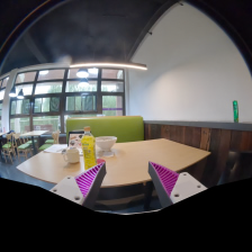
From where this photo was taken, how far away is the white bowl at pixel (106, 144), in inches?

Roughly 25.5 inches.

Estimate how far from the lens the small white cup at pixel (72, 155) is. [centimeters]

It's 48.3 centimeters away.

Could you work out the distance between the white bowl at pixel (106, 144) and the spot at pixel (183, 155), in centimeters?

Around 53.3 centimeters.

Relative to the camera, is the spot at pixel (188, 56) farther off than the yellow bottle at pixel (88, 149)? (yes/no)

yes

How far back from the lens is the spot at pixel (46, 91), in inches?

About 96.4 inches.

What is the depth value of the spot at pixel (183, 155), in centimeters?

Close to 55.1 centimeters.

